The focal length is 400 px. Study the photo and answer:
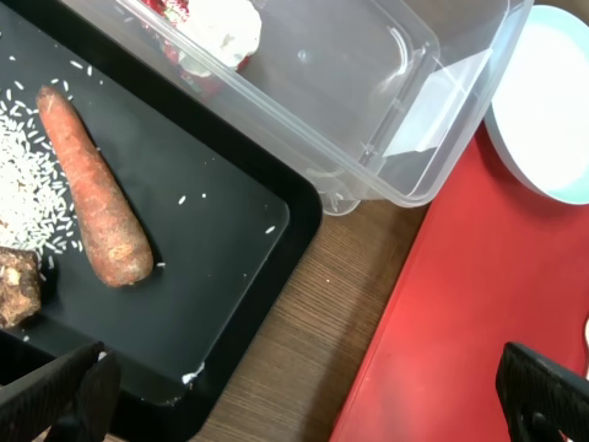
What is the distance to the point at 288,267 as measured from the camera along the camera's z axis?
271mm

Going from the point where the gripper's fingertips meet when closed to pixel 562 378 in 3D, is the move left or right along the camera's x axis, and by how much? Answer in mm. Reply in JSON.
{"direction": "right", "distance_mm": 47}

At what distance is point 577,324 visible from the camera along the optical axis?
0.393 meters

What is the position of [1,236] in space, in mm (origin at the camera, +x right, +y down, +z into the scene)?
(-175, 9, 241)

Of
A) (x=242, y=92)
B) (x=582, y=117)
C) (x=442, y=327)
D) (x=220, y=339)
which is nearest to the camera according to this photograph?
(x=242, y=92)

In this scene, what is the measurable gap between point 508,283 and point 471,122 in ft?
0.659

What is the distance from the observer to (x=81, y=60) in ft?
0.855

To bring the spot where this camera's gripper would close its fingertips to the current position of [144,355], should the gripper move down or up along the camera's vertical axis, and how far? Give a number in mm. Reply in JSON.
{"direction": "down", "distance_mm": 55}

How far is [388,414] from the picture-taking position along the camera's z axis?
0.323 meters

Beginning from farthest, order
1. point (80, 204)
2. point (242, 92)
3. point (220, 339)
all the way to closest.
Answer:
point (220, 339), point (80, 204), point (242, 92)

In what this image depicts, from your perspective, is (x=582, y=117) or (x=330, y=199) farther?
(x=582, y=117)

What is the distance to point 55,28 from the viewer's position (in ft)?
0.811

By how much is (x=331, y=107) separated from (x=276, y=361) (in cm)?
19.9

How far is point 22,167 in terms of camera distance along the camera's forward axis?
0.247m

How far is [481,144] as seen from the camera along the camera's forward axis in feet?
1.190

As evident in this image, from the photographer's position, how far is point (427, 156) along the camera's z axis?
0.244 m

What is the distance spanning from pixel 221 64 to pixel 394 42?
20.4cm

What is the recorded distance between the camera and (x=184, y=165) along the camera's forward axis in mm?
278

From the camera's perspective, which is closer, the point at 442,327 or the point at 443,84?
the point at 443,84

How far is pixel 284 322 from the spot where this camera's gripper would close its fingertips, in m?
0.209

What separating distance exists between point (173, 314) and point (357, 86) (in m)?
0.224

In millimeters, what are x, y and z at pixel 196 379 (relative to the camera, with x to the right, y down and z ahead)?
(-66, 109, 273)

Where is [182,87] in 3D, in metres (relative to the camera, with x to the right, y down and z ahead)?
(-0.070, -0.083, 0.251)

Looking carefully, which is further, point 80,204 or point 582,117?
point 582,117

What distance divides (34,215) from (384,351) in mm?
269

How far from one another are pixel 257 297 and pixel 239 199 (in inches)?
2.79

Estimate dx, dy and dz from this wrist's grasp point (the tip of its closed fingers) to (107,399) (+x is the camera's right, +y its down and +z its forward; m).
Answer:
(-0.046, 0.008, -0.002)
